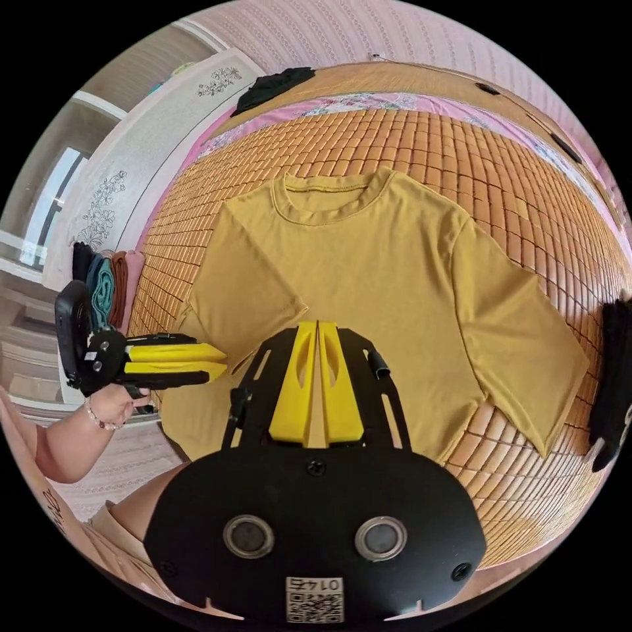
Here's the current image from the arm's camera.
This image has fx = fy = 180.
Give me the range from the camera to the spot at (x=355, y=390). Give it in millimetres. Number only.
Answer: 73
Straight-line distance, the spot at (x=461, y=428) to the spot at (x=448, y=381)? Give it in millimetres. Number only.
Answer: 51
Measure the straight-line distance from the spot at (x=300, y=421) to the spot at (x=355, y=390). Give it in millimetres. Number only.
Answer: 26
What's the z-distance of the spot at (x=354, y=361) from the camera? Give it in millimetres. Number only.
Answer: 86
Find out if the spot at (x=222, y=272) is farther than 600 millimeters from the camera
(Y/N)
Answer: N
